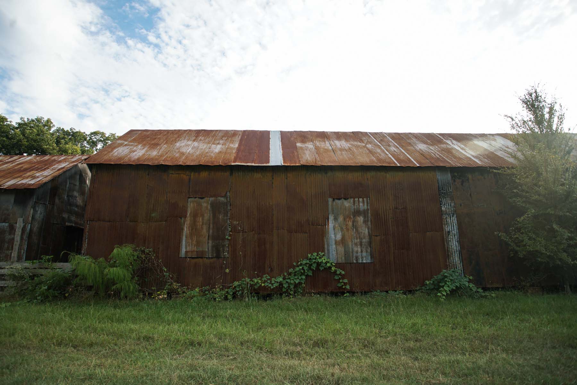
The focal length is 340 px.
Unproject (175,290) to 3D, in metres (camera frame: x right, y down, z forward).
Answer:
(-3.21, 2.79, 9.57)

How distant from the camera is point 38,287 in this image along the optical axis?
8.73 meters

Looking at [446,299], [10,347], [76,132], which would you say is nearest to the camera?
[10,347]

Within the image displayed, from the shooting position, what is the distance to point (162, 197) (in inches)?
403

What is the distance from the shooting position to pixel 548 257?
30.6 feet

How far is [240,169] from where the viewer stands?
10500 mm

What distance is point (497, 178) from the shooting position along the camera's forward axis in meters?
11.0

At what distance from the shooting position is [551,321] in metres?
6.61

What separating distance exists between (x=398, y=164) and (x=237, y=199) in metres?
5.20

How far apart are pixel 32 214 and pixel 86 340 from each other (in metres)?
9.36

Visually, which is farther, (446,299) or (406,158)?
(406,158)

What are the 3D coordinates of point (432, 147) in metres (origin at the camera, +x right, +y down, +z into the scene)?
(5.32, -1.67, 12.38)

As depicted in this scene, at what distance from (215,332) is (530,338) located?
5.54 m

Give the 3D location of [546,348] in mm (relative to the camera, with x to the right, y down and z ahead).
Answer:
(4134, 2502, 5383)

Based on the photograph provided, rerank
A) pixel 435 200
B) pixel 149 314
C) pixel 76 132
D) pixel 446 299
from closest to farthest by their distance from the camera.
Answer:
pixel 149 314 → pixel 446 299 → pixel 435 200 → pixel 76 132

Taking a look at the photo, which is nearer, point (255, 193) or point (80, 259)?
point (80, 259)

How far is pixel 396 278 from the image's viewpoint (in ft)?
32.9

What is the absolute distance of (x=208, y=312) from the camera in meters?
7.65

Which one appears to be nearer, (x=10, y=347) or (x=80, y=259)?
(x=10, y=347)

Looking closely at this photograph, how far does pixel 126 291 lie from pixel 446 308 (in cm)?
787

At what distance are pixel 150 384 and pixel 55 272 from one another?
20.9 feet

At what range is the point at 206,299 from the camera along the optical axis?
30.1 ft

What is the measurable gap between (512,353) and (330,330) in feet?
9.58
